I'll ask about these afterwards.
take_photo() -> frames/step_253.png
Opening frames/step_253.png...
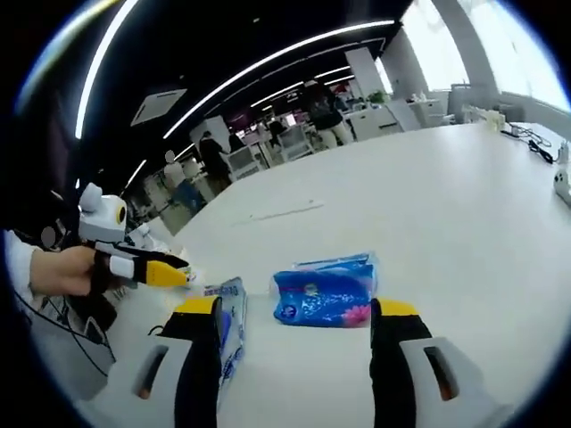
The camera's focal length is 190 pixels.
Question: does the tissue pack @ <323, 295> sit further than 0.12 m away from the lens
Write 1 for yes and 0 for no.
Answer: 1

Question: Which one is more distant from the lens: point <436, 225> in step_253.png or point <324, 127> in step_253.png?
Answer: point <324, 127> in step_253.png

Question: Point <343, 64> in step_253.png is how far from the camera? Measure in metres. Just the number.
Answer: 3.83

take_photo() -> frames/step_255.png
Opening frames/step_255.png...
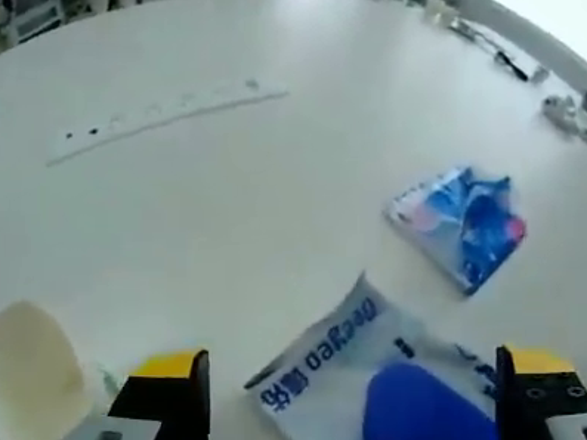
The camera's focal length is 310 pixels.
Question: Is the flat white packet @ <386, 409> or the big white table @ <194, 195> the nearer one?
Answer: flat white packet

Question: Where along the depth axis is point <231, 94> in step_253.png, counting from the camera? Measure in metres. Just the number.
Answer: 4.38

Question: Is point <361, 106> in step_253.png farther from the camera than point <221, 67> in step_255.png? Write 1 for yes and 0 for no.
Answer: 1

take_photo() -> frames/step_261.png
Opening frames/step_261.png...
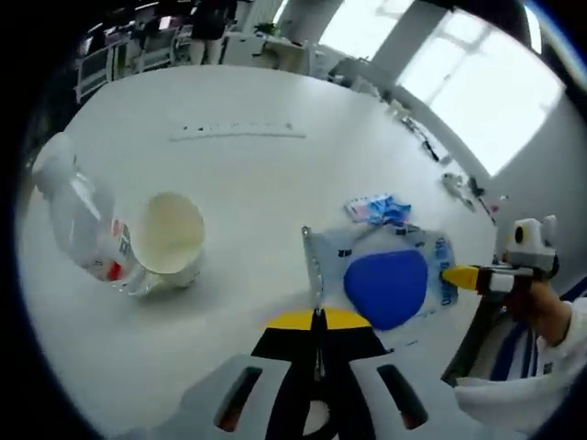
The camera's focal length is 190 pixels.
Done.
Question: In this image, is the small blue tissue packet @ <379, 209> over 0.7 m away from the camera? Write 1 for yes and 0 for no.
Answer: 0

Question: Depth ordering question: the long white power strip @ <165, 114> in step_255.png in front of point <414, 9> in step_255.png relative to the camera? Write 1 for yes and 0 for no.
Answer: 1

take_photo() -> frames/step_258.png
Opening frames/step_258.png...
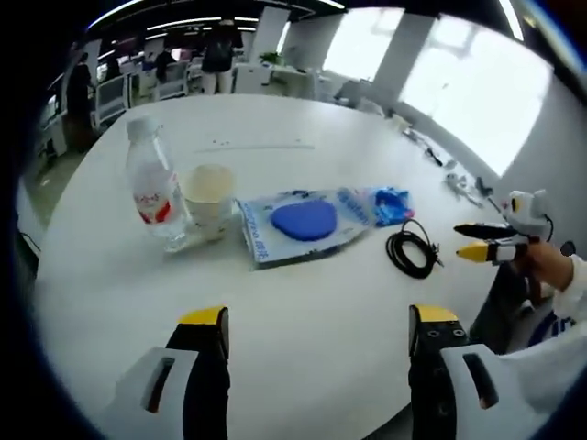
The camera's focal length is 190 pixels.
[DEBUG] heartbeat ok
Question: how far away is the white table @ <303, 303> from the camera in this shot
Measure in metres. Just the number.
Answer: 0.23

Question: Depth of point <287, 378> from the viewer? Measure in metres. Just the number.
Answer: 0.16

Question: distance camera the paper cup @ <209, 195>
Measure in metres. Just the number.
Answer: 0.21

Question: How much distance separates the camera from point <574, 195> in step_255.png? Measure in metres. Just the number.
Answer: 0.35

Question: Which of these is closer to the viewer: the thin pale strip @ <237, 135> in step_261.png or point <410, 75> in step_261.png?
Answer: thin pale strip @ <237, 135> in step_261.png

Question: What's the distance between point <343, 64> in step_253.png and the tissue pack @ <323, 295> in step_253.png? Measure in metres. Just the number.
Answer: 5.81

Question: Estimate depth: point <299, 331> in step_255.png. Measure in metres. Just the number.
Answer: 0.19

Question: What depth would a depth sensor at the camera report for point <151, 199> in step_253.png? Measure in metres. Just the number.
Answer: 4.51

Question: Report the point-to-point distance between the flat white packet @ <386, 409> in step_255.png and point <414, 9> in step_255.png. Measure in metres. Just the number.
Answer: 1.33

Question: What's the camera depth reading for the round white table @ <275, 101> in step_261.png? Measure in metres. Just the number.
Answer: 0.47

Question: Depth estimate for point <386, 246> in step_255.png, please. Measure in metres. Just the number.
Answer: 0.24

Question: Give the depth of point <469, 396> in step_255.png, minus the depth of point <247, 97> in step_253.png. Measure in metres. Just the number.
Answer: -4.38

